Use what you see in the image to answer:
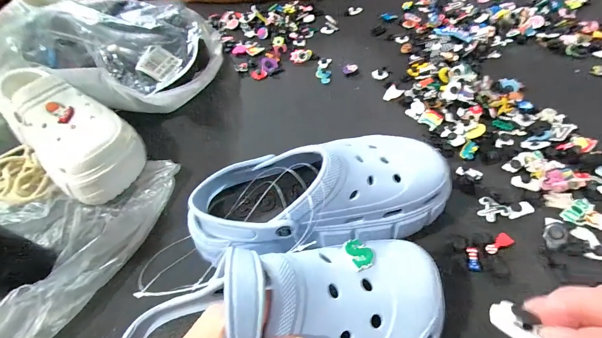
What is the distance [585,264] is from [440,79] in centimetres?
29.6

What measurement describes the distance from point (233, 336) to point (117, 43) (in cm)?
46.2

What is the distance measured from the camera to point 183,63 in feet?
1.453

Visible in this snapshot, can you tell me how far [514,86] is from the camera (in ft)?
1.435

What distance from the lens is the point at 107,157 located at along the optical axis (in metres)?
0.338

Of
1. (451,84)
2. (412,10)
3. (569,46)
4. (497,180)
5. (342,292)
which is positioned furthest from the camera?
(412,10)

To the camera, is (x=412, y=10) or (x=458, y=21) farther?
(x=412, y=10)

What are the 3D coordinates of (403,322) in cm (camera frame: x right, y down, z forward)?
(7.3, 11.0, 21.1)

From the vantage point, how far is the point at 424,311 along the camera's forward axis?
0.708 ft

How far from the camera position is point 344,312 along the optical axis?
0.683 feet

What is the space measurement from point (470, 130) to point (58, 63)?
57.7cm

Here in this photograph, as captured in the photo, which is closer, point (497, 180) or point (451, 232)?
point (451, 232)

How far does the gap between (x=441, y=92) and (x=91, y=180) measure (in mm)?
476

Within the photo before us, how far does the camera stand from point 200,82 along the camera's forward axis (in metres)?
0.462

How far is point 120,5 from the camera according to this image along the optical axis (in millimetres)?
486

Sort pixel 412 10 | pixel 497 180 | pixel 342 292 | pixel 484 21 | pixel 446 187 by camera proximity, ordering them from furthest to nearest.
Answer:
pixel 412 10, pixel 484 21, pixel 497 180, pixel 446 187, pixel 342 292

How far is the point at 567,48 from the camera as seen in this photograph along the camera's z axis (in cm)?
49.4

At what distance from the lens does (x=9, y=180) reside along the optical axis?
1.281 feet

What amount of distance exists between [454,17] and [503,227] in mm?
452

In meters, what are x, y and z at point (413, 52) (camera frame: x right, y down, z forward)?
(0.200, -0.208, 0.526)

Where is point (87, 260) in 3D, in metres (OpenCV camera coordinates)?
(-0.231, 0.100, 0.319)

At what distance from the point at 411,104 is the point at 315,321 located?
355 millimetres
